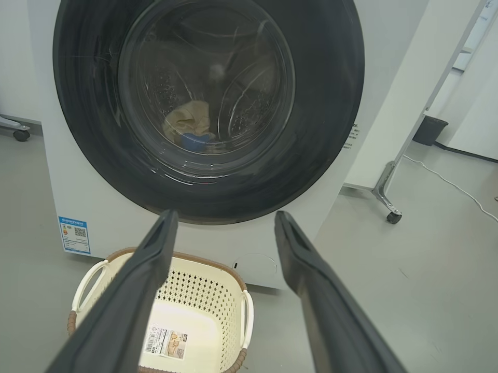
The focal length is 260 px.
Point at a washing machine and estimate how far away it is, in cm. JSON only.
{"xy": [262, 75], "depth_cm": 41.9}
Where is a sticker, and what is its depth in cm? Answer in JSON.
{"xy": [73, 227], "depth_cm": 57.4}
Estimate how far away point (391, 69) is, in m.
0.382
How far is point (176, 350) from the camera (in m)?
0.486
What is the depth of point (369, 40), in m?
0.364
